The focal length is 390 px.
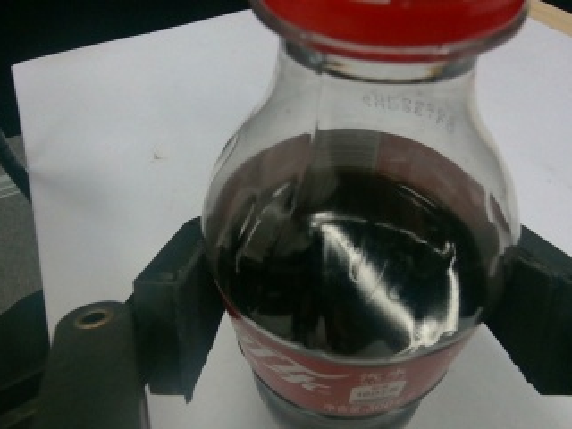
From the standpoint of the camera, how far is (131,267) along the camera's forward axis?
22.7 centimetres

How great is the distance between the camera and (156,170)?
279mm

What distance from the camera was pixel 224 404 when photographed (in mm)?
174

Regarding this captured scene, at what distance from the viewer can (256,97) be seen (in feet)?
1.082

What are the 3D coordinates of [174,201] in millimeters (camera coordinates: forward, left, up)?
(259, 72, 9)

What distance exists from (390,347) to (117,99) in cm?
34.1

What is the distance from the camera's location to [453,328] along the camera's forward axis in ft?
0.232

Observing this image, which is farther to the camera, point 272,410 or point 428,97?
point 272,410

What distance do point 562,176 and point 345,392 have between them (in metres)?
0.249

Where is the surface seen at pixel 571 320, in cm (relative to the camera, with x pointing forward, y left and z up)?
(7.1, -5.5, -2.1)

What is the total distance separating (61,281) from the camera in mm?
226

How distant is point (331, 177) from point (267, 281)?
0.073ft

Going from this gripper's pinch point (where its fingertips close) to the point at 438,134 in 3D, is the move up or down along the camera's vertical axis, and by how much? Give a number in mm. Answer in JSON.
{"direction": "up", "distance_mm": 20}

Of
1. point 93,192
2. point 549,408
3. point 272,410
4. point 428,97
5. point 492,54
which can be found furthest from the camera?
point 492,54

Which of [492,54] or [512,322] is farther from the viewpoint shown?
[492,54]

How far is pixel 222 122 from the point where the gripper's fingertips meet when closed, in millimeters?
224

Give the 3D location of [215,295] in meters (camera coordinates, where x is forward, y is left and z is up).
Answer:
(0.094, 0.017, -0.019)

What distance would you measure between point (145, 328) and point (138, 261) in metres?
0.163

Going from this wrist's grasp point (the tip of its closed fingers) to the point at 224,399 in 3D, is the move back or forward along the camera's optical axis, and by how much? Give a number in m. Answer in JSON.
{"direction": "forward", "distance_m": 0.064}

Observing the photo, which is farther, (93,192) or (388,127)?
(93,192)

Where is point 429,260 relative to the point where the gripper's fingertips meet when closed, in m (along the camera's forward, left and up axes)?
(-0.043, -0.009, -0.002)

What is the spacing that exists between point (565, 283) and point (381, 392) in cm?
4.1

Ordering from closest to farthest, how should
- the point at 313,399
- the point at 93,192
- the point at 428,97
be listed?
the point at 428,97, the point at 313,399, the point at 93,192

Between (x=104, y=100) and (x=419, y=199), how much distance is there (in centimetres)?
34.0

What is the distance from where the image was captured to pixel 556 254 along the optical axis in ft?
0.259

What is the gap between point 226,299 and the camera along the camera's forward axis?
8.0cm

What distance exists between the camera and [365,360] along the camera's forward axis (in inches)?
2.71
